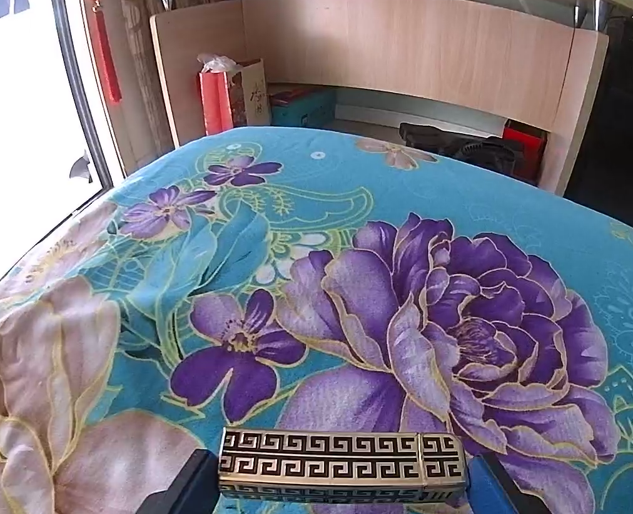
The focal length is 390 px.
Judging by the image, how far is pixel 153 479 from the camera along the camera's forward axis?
0.133 m

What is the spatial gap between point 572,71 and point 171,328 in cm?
119.3

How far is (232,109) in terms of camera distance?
1.180 metres

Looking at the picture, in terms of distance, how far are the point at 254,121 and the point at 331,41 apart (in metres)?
0.428

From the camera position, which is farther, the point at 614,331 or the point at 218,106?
the point at 218,106

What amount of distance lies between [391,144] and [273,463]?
13.06 inches

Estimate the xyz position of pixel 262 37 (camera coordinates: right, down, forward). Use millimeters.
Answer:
(-225, -914, 1380)

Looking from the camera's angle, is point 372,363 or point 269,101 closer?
point 372,363

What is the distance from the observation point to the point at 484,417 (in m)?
0.150

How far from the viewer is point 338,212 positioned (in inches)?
10.80

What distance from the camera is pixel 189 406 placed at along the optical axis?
0.161 m

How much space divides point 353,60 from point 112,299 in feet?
4.465

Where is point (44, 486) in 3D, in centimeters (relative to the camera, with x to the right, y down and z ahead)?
(-13.3, 9.6, 12.3)

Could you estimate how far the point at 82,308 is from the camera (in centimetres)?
19.7

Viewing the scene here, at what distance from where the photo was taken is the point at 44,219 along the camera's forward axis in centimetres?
139.7

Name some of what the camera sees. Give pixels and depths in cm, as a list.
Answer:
- long black-and-gold patterned box (321,460): 10.1 cm
- flowered blue cloth (395,221): 26.6 cm

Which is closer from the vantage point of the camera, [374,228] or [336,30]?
[374,228]

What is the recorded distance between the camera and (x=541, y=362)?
17.1 centimetres
